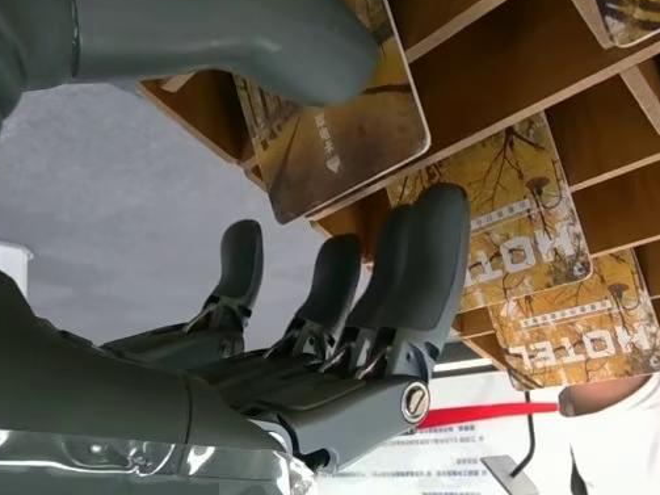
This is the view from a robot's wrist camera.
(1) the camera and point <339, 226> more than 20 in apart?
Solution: no
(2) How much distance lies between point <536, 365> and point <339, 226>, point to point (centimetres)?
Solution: 8.5
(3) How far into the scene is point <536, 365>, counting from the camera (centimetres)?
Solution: 19.3
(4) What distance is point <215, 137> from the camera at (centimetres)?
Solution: 16.4
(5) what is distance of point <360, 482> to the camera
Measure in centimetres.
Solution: 459.1
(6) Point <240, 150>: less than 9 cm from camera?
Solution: no
